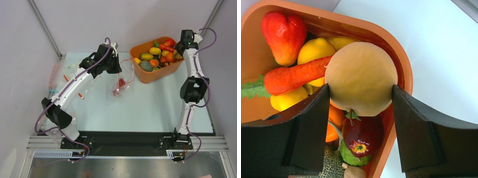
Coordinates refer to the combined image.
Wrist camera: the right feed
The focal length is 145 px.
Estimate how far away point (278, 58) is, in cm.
22.4
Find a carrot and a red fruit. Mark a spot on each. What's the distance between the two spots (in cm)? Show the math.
Carrot: pixel (293, 78), depth ≈ 20.1 cm
Red fruit: pixel (283, 33), depth ≈ 20.2 cm
Difference in the image plane ≈ 6.4 cm
Depth difference = 20.2 − 20.1 = 0.1 cm
Distance = √(difference in the image plane² + depth difference²) = √(6.4² + 0.1²) = 6.4 cm
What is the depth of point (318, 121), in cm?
10.3
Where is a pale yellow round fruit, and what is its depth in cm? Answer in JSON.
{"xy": [359, 70], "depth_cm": 12.9}
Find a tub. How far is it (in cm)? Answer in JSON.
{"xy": [404, 70], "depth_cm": 16.2}
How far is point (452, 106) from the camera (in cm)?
28.4
